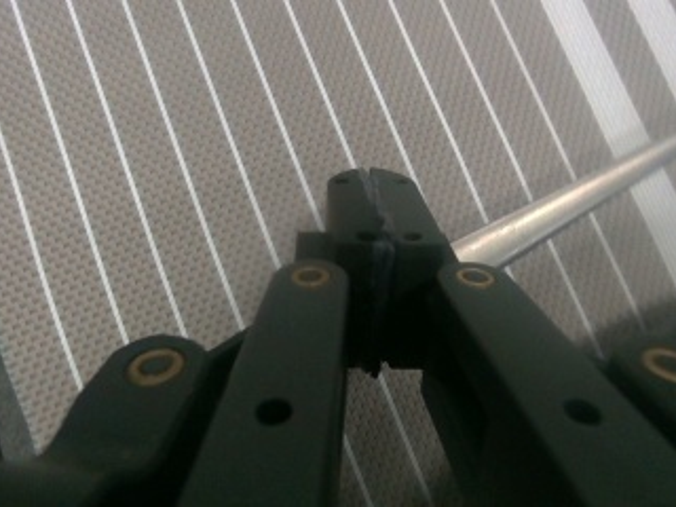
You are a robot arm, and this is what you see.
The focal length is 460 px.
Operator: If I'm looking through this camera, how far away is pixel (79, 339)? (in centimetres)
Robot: 10 cm
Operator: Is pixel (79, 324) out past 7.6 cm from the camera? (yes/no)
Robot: yes
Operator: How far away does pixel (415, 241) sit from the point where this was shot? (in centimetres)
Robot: 8 cm
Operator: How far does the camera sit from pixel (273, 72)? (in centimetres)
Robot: 11 cm
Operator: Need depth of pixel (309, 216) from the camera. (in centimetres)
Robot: 11 cm
